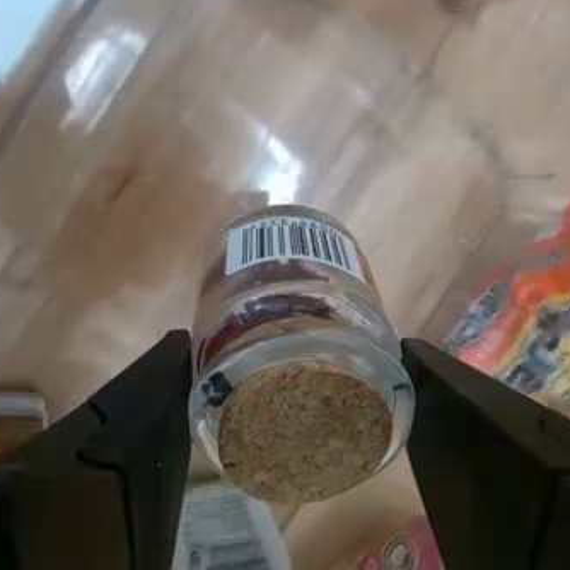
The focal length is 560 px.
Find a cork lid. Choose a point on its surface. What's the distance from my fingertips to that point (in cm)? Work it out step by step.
Where the fingertips would meet: at (301, 360), depth: about 10.9 cm
Cork lid: at (306, 418), depth: about 8.9 cm
Forward = object depth - fingertip depth = 8.9 - 10.9 = -2.0 cm
Right of the fingertips: about -0.1 cm
Down from the fingertips: about 0.6 cm
Total distance = sqrt(forward^2 + right^2 + down^2) = sqrt((-2.0)^2 + (-0.1)^2 + 0.6^2) = 2.1 cm
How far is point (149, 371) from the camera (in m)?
0.09
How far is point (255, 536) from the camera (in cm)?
17.4
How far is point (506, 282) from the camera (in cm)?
21.0
